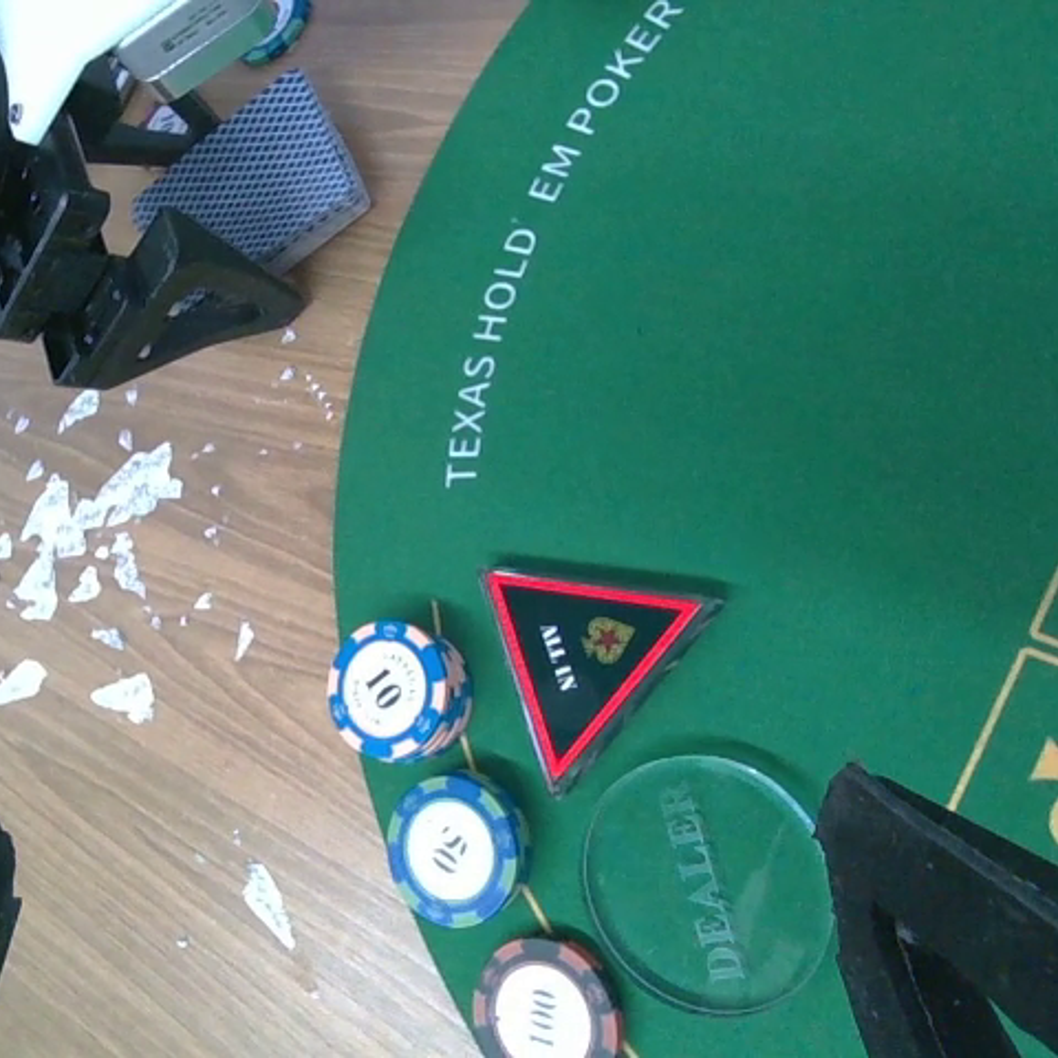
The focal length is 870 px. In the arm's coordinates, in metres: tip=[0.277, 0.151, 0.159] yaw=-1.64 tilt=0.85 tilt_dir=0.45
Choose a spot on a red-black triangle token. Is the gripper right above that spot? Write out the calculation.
Red-black triangle token: pixel (589, 644)
Going straight down, the gripper lands at: (698, 783)
Gap right in the picture ≈ -0.025 m
Gap up in the picture ≈ 0.036 m
Picture right, in the arm's axes = (cos(yaw), sin(yaw)) = (cos(-1.64), sin(-1.64)) = (-0.069, -0.998)
Picture up, in the arm's axes = (-sin(yaw), cos(yaw)) = (0.998, -0.069)
Move = gap right · picture right + gap up · picture up = -0.025 · (-0.069, -0.998) + 0.036 · (0.998, -0.069) = (0.038, 0.022) m
Target = tip + move = (0.277, 0.151) + (0.038, 0.022) = (0.315, 0.173) m
Length of the move = √(0.038² + 0.022²) = 0.044 m
Lined up (within 0.02 m)? 0.044 ≥ 0.02, so no
